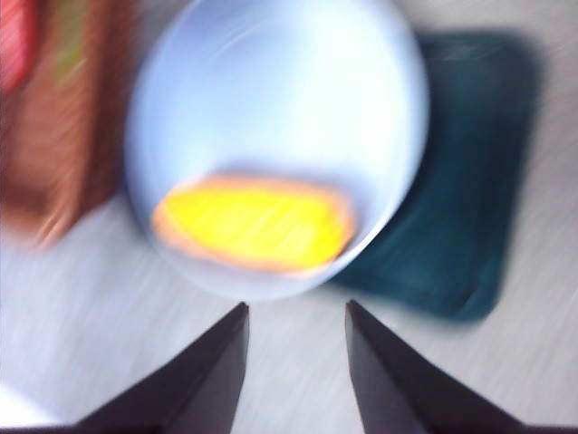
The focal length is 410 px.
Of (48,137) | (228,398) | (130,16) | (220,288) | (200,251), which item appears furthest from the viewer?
(48,137)

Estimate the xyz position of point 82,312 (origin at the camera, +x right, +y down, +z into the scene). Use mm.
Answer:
(-180, 83, 362)

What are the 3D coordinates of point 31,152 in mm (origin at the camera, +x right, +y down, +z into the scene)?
(-242, -61, 390)

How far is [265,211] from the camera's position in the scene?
0.23m

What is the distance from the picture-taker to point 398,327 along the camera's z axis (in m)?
0.23

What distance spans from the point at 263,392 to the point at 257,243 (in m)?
0.11

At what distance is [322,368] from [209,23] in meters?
0.24

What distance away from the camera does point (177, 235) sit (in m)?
0.27

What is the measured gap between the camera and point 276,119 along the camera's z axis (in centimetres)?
27.2

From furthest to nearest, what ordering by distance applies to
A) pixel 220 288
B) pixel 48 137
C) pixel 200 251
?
1. pixel 48 137
2. pixel 220 288
3. pixel 200 251

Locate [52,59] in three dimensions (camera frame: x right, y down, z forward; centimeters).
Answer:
(-21.7, -14.4, 37.9)

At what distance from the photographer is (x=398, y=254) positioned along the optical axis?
23.4 cm

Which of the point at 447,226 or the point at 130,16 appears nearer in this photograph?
the point at 447,226

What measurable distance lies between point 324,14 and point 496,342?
20.9cm

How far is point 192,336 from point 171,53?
0.20m

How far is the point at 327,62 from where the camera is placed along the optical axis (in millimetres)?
253

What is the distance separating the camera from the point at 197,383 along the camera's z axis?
0.08 metres

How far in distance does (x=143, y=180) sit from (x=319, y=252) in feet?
0.48

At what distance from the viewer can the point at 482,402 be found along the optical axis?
7.0 centimetres

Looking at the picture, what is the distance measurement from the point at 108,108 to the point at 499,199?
0.28 m

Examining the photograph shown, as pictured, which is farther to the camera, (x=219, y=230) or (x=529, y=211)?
(x=219, y=230)

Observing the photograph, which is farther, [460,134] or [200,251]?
[200,251]

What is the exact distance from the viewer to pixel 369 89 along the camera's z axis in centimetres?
23.7
